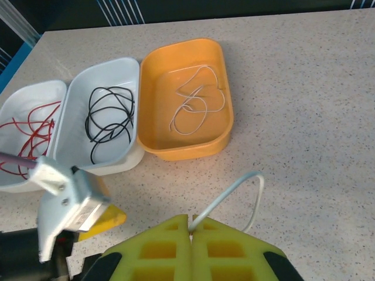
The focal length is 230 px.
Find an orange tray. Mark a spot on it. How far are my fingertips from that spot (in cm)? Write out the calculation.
Where the fingertips would meet: at (191, 227), depth ≈ 9.3 cm
Orange tray: at (181, 154), depth ≈ 36.7 cm
Forward = object depth − fingertip depth = 36.7 − 9.3 = 27.4 cm
Right of the fingertips ≈ -1.3 cm
Down from the fingertips ≈ -1.6 cm
Distance = √(forward² + right² + down²) = √(27.4² + (-1.3)² + (-1.6)²) = 27.5 cm
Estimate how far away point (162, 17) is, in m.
0.611
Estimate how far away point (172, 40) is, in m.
0.573
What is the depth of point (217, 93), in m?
0.455
